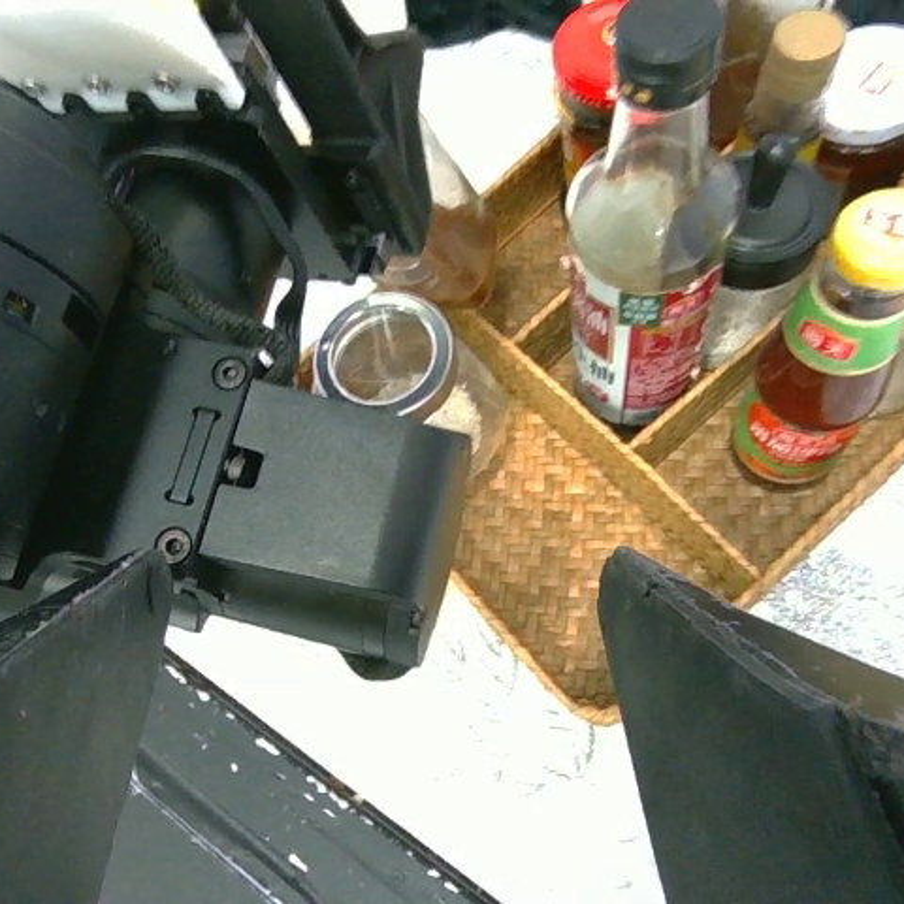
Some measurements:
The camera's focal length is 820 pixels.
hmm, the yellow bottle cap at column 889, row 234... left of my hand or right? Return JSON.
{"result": "right"}

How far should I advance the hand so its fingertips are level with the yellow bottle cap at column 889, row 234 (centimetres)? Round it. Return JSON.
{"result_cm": 14}

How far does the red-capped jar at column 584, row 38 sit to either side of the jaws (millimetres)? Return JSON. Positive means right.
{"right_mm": 94}

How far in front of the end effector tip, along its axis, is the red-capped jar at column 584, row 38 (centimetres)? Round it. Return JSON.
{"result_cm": 31}

